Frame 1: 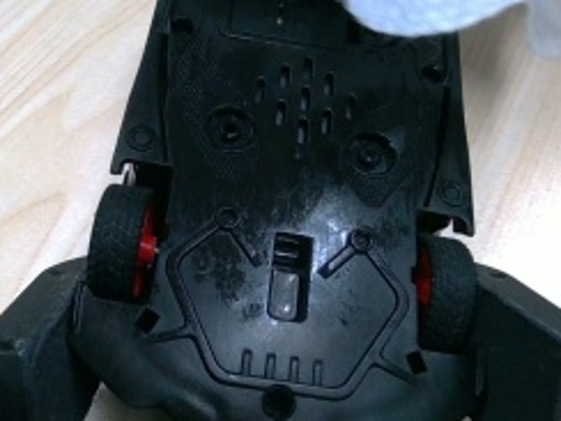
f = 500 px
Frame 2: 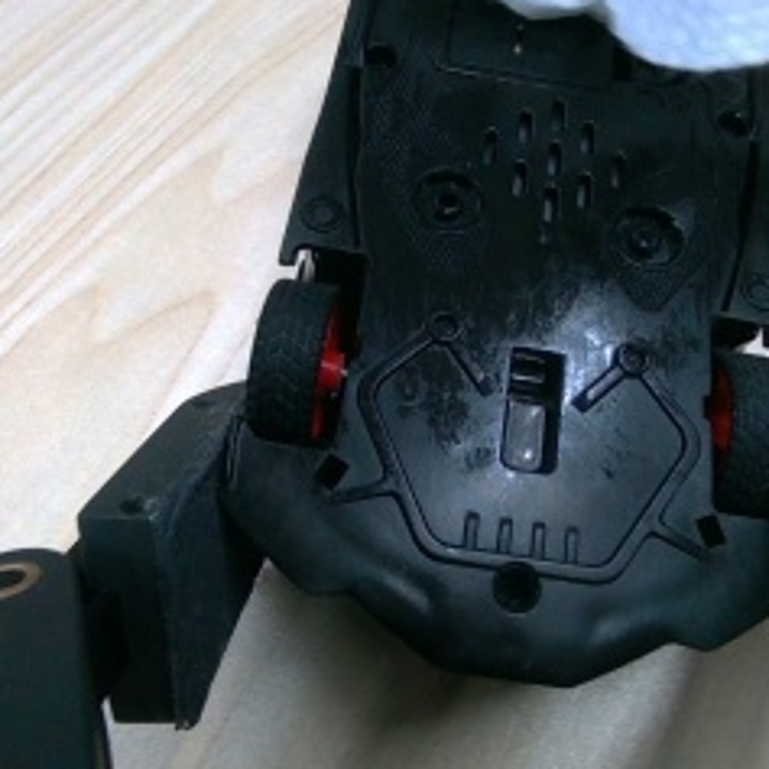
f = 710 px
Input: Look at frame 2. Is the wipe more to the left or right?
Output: right
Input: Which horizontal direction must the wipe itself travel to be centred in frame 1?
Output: left
